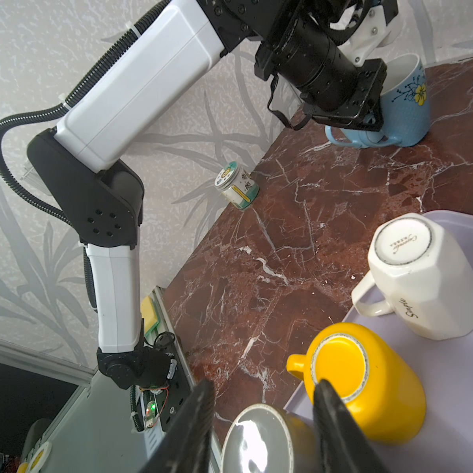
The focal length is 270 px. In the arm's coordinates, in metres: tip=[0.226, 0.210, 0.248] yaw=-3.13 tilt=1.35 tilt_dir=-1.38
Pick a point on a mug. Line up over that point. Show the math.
Mug: at (409, 98)
Where the gripper would land: below the image
Offset right in the image ≈ 0.154 m
Offset up in the image ≈ 0.350 m
Image right, in the arm's axes = (cos(yaw), sin(yaw)) = (cos(-3.13), sin(-3.13)) = (-1.000, -0.012)
Image up, in the arm's axes = (-sin(yaw), cos(yaw)) = (0.012, -1.000)
Move = offset right × image right + offset up × image up = 0.154 × (-1.000, -0.012) + 0.350 × (0.012, -1.000) = (-0.150, -0.352) m
New position = tip + move = (0.226, 0.210) + (-0.150, -0.352) = (0.076, -0.142) m
Length of the move = √((-0.150)² + (-0.352)²) = 0.383 m
Lined up to begin with (within 0.02 m)? 0.383 ≥ 0.02, so no
